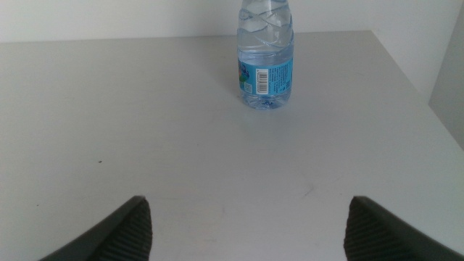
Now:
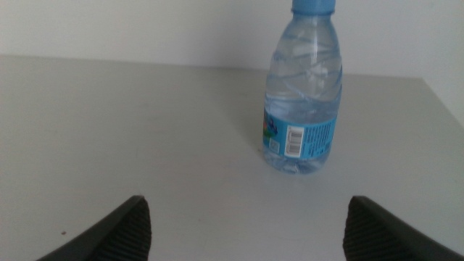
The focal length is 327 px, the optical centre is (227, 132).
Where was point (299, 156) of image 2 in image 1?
[267, 93]
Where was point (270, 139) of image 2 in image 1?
[245, 83]
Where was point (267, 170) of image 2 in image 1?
[244, 108]
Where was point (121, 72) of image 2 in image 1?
[114, 48]
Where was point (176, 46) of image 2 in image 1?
[160, 20]
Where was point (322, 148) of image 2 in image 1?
[285, 85]
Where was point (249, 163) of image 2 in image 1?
[230, 105]
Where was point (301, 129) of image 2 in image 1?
[266, 70]
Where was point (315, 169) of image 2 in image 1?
[281, 104]
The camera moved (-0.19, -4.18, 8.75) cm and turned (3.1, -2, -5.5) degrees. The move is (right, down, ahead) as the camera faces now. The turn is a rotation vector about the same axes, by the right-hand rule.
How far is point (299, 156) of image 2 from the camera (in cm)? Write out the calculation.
In image 1: (267, 93)
Lens distortion: small
With the camera's turn undone = (267, 93) rotated by (-3.1, 2, 5.5) degrees = (281, 115)
Parallax in y = 115 - 156 = -41 px
Pixels from centre = 115 - 132 = -17 px
Depth = (focal length · move down - pixels from centre · move ahead) / parallax = (327 · (-4.18) - (-17) · 8.75) / (-41) = (-1366.86 - (-148.75)) / (-41) = -1218.11 / (-41) = 29.7 cm
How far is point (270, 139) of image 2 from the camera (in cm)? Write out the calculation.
In image 1: (245, 83)
Lens distortion: small
With the camera's turn undone = (245, 83) rotated by (-3.1, 2, 5.5) degrees = (260, 103)
Parallax in y = 103 - 139 = -36 px
Pixels from centre = 103 - 132 = -29 px
Depth = (focal length · move down - pixels from centre · move ahead) / parallax = (327 · (-4.18) - (-29) · 8.75) / (-36) = (-1366.86 - (-253.75)) / (-36) = -1113.11 / (-36) = 30.9 cm
